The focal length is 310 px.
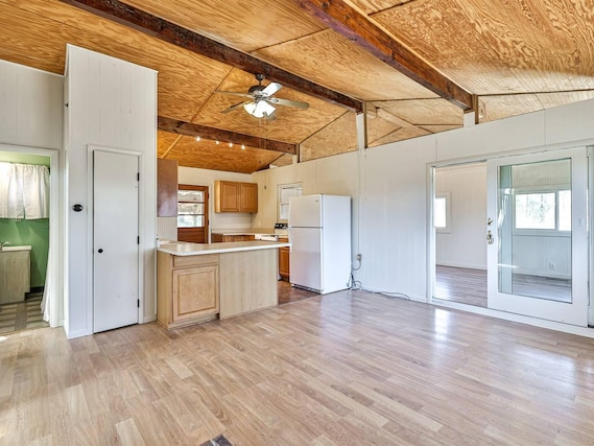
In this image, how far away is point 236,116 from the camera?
5720 mm

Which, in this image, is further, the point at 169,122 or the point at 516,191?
the point at 169,122

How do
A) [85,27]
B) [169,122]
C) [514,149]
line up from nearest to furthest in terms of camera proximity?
1. [85,27]
2. [514,149]
3. [169,122]

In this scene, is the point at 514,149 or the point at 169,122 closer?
the point at 514,149

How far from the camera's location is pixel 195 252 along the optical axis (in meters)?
3.50

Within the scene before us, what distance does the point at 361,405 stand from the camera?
2086 mm

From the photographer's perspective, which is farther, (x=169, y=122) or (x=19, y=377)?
(x=169, y=122)

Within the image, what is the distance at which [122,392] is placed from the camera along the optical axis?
89.3 inches

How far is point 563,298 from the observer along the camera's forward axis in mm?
3435

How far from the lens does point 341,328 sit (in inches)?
139

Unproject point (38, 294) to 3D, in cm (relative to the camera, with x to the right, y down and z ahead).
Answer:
(-416, 114, 501)

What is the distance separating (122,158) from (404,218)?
3941 millimetres

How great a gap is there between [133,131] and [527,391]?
177 inches

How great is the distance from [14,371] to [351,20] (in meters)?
4.08

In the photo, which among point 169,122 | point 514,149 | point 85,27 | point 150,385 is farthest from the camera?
point 169,122

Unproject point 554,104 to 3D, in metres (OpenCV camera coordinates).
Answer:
(3.15, -1.44, 3.78)

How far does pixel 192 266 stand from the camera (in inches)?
143

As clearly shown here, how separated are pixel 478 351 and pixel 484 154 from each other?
95.5 inches

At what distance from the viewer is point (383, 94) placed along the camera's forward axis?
4763mm

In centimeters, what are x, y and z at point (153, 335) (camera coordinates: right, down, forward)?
(-154, 121, 335)

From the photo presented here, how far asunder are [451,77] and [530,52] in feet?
3.19

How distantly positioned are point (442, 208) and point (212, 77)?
6419 mm

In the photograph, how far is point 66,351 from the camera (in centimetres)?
297
